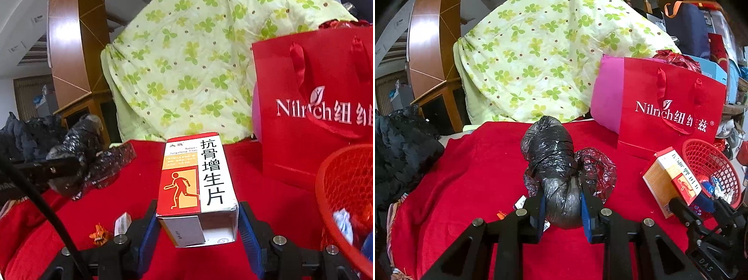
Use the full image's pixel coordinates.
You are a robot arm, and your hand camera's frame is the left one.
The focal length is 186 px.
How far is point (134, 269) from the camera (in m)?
0.062
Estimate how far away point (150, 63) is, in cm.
104.3
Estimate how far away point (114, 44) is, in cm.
107.0
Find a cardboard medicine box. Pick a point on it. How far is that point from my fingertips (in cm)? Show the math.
Where the fingertips would meet: pixel (199, 205), depth ≈ 12.9 cm
Cardboard medicine box: pixel (198, 183), depth ≈ 11.4 cm
Forward = object depth - fingertip depth = 11.4 - 12.9 = -1.5 cm
Right of the fingertips ≈ -0.1 cm
Down from the fingertips ≈ -1.8 cm
Straight-line distance = sqrt(forward^2 + right^2 + down^2) = sqrt((-1.5)^2 + (-0.1)^2 + (-1.8)^2) = 2.3 cm
